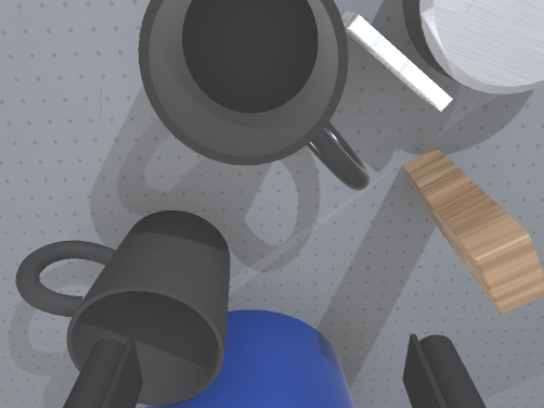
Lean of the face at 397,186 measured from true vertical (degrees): 90
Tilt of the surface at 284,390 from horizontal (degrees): 86
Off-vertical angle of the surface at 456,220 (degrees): 0
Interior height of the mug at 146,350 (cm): 7
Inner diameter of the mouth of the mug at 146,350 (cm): 7
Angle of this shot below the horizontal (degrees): 65
